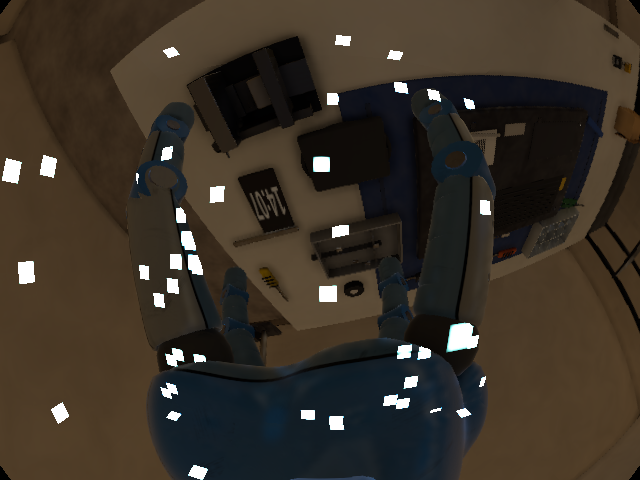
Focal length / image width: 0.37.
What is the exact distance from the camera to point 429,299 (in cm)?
4.7

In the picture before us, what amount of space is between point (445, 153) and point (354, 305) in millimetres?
852

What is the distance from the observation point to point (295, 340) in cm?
226.3

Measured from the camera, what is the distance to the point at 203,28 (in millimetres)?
240

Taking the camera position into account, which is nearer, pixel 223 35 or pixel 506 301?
pixel 223 35

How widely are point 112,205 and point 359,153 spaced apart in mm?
1810

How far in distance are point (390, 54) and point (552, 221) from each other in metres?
0.805

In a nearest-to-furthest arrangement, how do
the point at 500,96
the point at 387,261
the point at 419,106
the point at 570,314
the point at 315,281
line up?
the point at 419,106, the point at 387,261, the point at 500,96, the point at 315,281, the point at 570,314

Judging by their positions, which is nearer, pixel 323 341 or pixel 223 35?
pixel 223 35

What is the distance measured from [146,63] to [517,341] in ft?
9.158

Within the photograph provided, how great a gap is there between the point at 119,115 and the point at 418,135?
147.4 cm

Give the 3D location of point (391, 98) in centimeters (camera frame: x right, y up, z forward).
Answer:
(12.8, 25.3, 35.7)

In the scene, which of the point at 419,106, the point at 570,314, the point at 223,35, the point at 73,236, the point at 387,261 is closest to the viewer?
the point at 419,106

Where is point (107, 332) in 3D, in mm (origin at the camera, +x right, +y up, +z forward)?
(-1446, -629, 1052)

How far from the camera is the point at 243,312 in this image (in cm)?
14.0

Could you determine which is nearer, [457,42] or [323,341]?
[457,42]

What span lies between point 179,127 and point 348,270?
0.616 meters

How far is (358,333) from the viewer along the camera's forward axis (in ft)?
7.010

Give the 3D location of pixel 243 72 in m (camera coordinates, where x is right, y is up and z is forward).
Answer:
(-0.121, 0.266, 0.295)

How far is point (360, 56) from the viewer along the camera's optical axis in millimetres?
305

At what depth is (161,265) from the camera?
45mm

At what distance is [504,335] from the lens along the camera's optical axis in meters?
1.604

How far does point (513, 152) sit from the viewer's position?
0.400 metres
